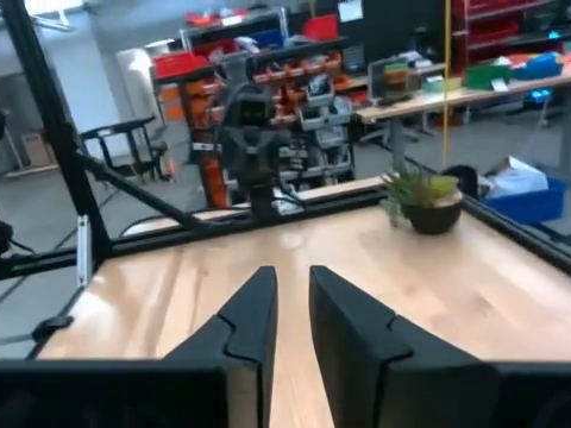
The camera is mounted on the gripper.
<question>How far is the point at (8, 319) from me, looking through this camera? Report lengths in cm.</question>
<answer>About 225 cm from the camera.</answer>
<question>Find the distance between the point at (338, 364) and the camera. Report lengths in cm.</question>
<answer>The depth is 8 cm.</answer>
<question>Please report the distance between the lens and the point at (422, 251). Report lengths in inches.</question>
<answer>The depth is 24 in.</answer>
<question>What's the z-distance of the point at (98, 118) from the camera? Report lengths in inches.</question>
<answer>About 191 in from the camera.</answer>
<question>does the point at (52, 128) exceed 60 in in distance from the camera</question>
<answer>No</answer>
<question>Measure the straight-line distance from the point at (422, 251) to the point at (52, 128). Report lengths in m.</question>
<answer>About 0.69 m apart.</answer>
